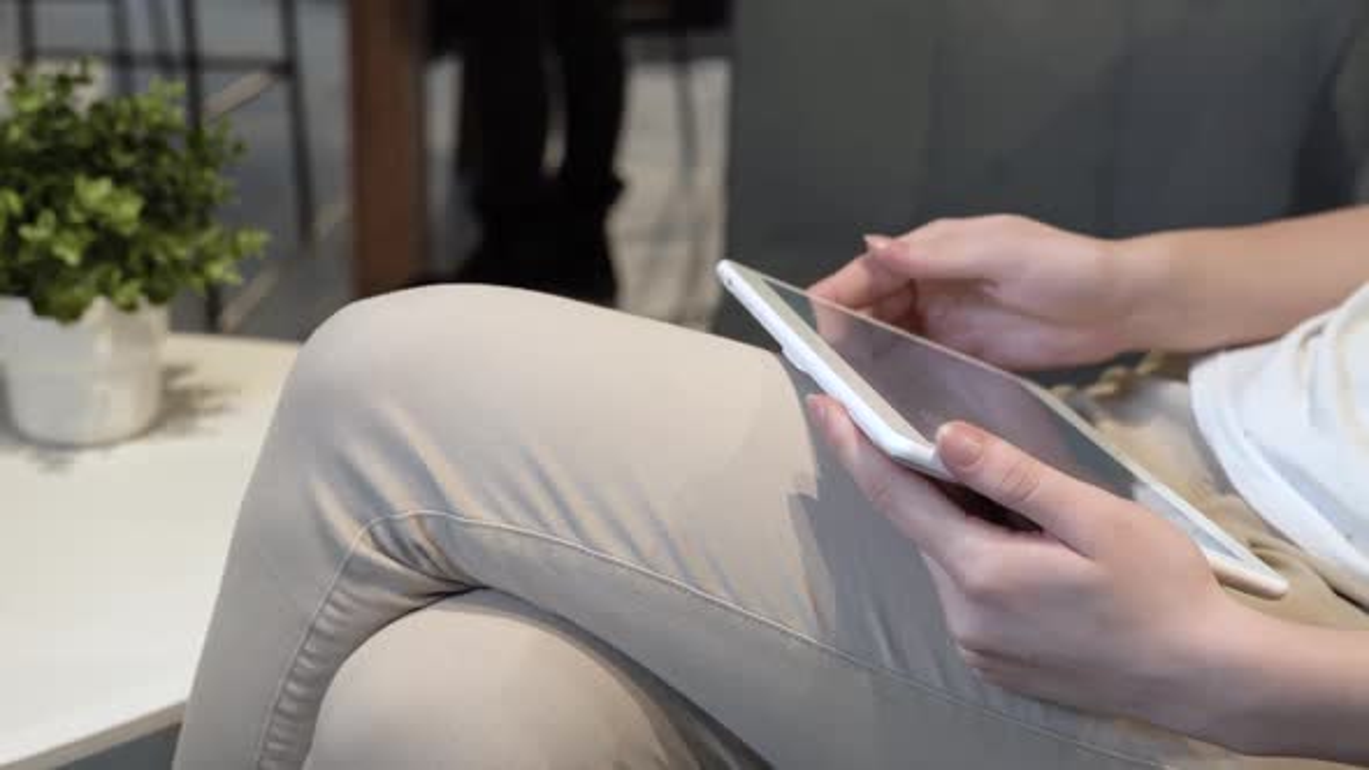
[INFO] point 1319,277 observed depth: 91 centimetres
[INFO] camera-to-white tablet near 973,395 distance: 84 centimetres
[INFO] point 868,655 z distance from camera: 76 centimetres
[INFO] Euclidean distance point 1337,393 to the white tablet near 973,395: 12 centimetres
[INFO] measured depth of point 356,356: 80 centimetres
